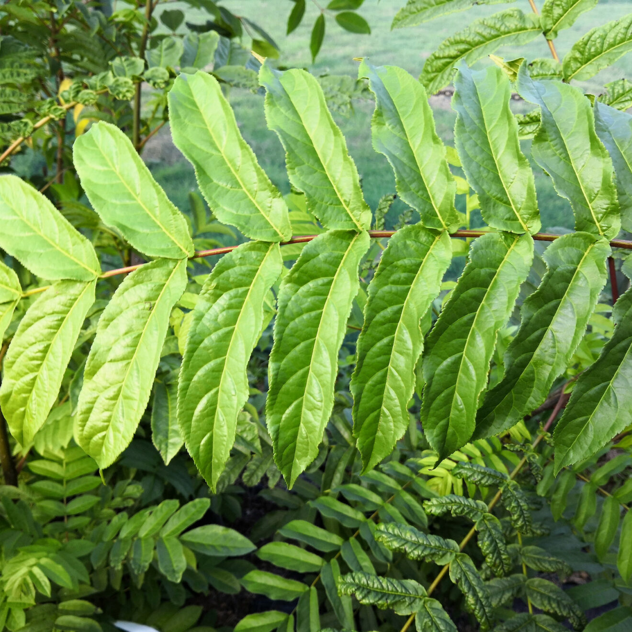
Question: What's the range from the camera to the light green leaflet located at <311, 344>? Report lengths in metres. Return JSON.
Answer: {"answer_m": 0.310}

